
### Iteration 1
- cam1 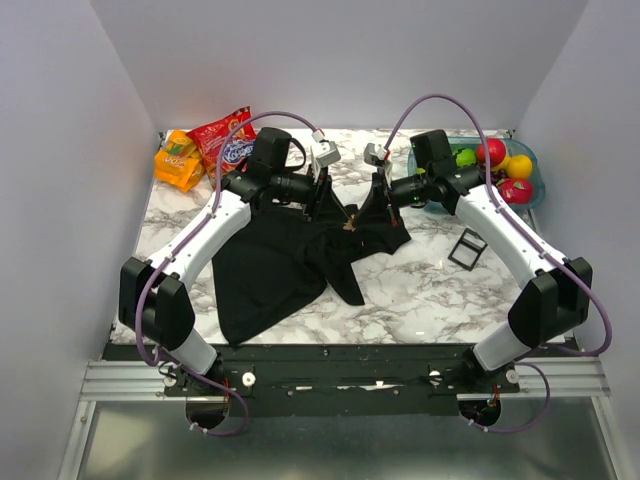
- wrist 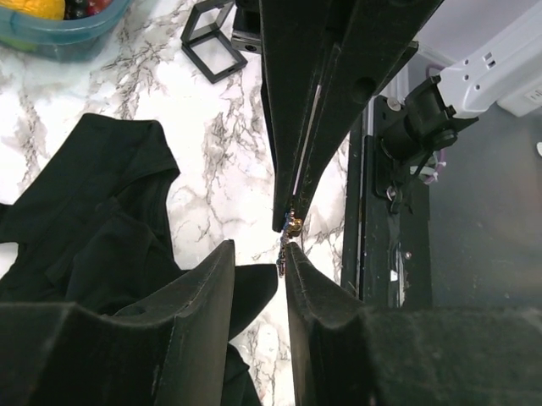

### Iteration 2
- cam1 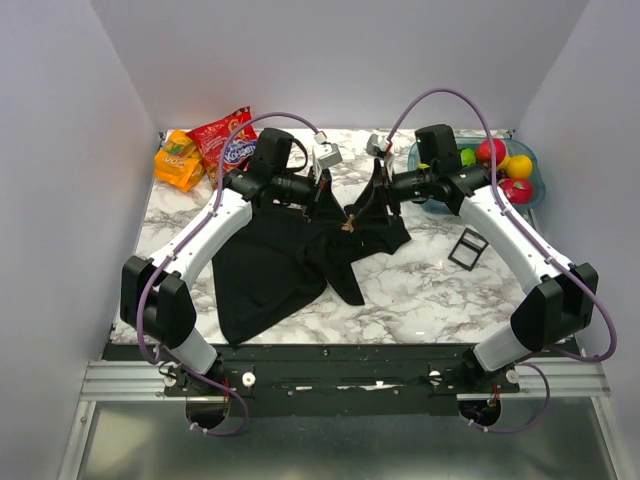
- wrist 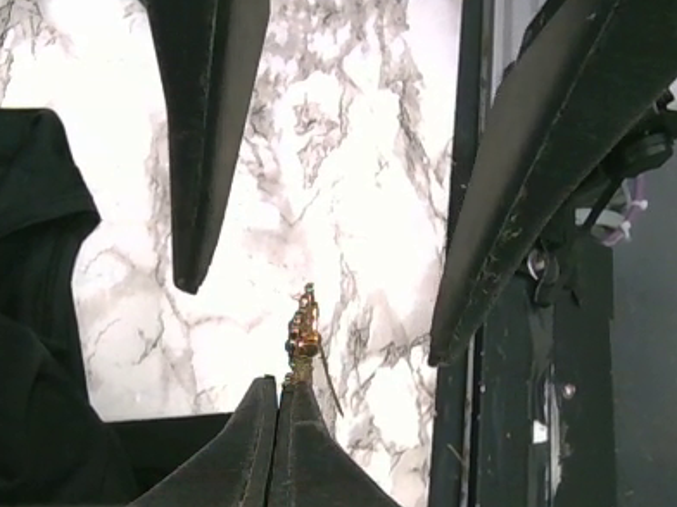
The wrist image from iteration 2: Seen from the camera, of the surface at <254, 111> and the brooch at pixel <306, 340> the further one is the surface at <254, 111>.
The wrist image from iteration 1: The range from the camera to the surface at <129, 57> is 0.427 meters.
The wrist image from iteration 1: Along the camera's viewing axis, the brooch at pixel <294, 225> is 0.149 meters out.
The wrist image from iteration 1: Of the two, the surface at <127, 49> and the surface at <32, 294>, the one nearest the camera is the surface at <32, 294>.
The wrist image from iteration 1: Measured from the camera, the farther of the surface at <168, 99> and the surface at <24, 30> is the surface at <168, 99>.
